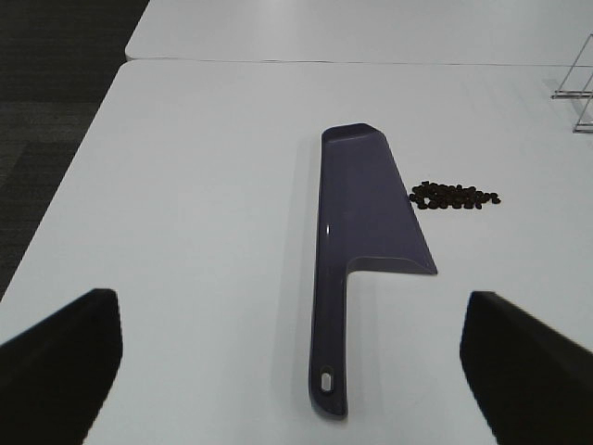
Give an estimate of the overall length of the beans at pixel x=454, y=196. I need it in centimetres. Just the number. 9.6
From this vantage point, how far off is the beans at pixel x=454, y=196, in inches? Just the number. 19.8
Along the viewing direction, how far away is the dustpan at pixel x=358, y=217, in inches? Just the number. 18.7
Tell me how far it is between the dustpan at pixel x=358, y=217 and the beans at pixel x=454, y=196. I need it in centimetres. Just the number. 11.6
